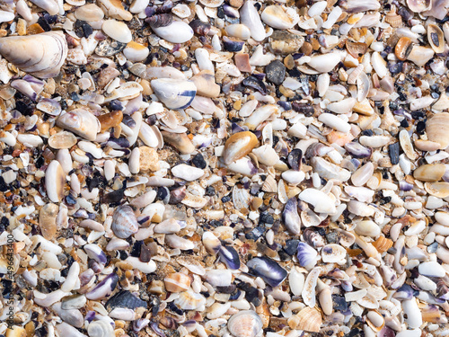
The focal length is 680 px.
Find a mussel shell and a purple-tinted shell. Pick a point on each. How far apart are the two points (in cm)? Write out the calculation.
Mussel shell: at (125, 301), depth ~ 47.6 cm
Purple-tinted shell: at (268, 270), depth ~ 49.6 cm
Gap in the image plane ~ 10.3 cm
Depth gap = 49.6 - 47.6 = 2.0 cm
Distance = sqrt(gap in the image plane**2 + depth gap**2) = sqrt(10.3**2 + 2.0**2) = 10.5 cm
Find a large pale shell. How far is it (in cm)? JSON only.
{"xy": [80, 123], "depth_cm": 45.7}
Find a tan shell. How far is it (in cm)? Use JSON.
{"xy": [48, 220], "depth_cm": 46.5}
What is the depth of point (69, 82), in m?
0.47
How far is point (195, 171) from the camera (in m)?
0.49
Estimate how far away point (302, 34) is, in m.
0.51
